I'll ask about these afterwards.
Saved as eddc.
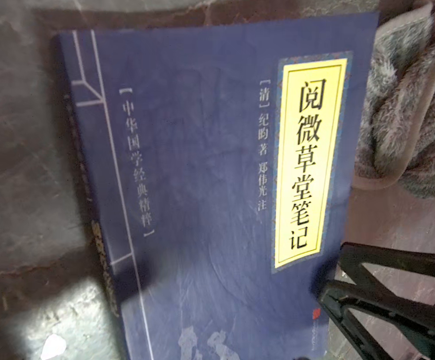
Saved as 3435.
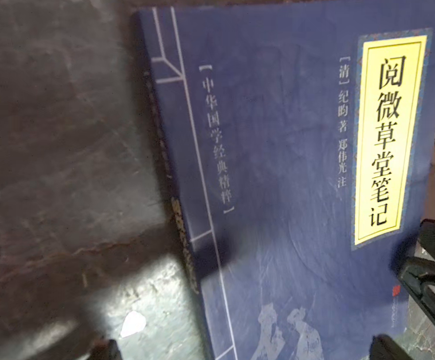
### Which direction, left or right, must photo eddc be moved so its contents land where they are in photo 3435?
Right.

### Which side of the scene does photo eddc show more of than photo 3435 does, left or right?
Right.

